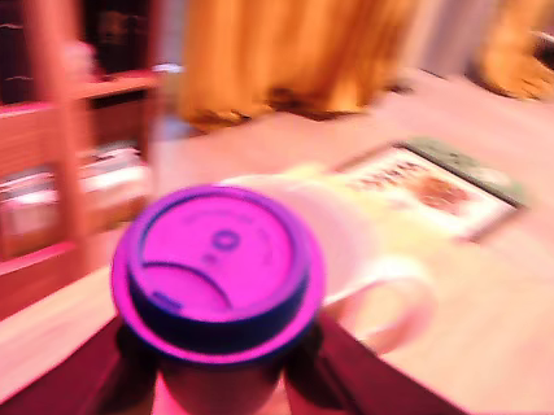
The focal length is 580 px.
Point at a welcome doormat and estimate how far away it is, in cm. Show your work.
Pixel: (427, 178)
Opposite edges: (370, 153), (507, 218)
Size in the image = √((507 − 370)² + (218 − 153)²) = 152 px
Physical size ≈ 43.1 cm
Depth = focal length × physical size ÷ size in the image = 580 × 43.1 ÷ 152 = 164.5 cm
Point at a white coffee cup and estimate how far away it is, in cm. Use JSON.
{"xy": [358, 269], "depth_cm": 23.0}
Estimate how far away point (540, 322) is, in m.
0.316
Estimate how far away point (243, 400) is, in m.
0.105
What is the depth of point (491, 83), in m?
2.380
